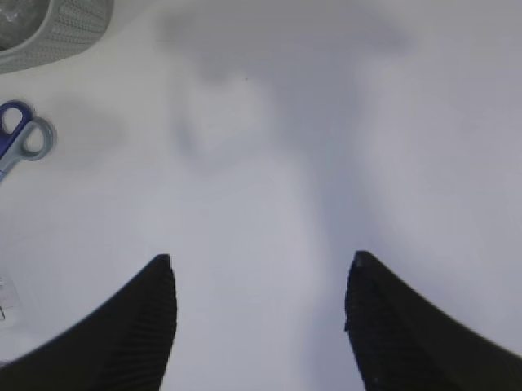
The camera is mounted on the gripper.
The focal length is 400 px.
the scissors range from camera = 0.33 m.
